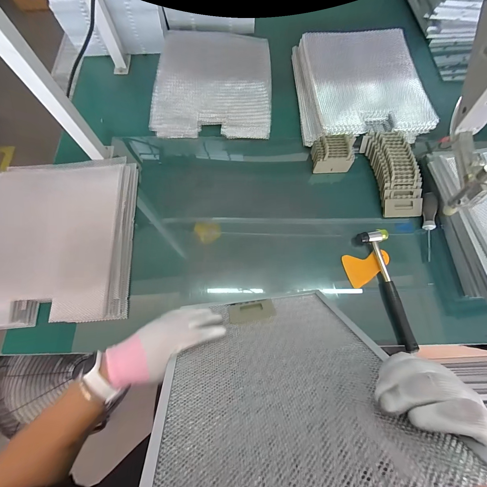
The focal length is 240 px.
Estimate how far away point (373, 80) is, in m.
0.595
